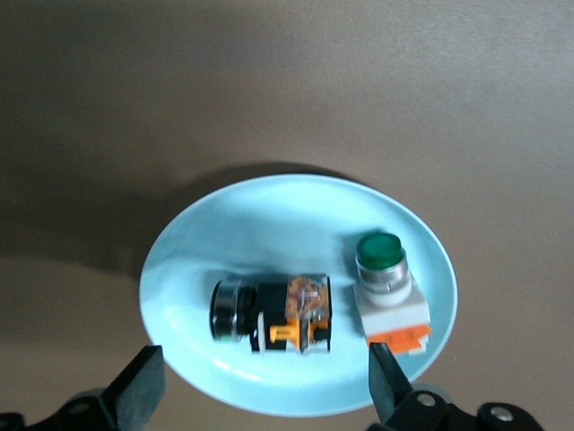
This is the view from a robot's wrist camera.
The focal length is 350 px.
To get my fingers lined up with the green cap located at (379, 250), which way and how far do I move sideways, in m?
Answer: Right: 0.058 m
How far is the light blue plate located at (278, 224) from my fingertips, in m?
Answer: 0.068 m
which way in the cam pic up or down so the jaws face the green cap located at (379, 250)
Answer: Up
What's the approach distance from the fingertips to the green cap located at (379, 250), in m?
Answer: 0.026 m
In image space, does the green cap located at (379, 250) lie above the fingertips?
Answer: Yes
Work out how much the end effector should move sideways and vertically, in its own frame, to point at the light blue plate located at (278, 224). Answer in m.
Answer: Right: 0.004 m and up: 0.057 m
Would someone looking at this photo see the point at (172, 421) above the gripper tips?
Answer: No
